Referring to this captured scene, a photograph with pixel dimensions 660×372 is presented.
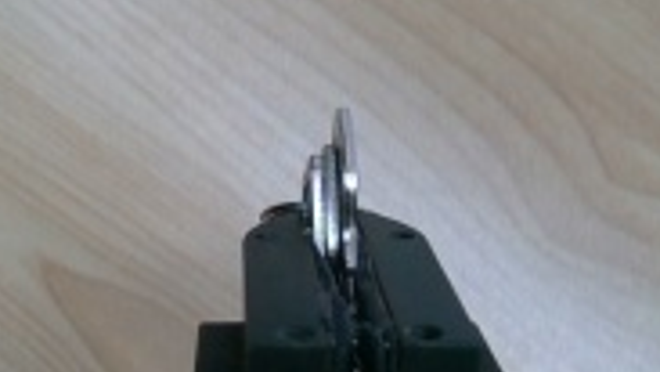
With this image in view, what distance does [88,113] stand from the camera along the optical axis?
0.22 meters

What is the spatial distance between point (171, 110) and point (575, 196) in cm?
11.6

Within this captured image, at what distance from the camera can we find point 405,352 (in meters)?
0.08

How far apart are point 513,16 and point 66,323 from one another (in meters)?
0.16

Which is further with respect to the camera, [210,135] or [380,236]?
[210,135]

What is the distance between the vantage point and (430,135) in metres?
0.23

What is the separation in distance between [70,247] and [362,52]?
10.0cm

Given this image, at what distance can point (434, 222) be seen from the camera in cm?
22.0

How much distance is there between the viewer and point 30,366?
0.20 m

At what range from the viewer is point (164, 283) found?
0.687 ft

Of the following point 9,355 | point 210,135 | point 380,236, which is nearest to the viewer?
point 380,236

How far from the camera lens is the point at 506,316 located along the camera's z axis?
21.3cm

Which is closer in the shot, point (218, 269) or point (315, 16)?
point (218, 269)

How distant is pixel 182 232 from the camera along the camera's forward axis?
21.4 cm

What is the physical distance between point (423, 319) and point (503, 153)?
6.00 inches

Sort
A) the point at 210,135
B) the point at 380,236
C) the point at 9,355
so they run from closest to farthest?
the point at 380,236 < the point at 9,355 < the point at 210,135

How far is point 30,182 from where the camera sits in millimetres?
215

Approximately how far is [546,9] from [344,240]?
16.3 cm

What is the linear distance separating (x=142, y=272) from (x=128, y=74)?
0.194 feet

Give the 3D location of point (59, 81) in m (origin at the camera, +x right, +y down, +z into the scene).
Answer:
(-0.079, -0.030, 0.224)

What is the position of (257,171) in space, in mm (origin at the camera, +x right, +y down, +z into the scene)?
(-21, -4, 220)

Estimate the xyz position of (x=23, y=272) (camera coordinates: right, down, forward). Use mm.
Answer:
(-84, 24, 208)

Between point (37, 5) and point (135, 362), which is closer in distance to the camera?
point (135, 362)
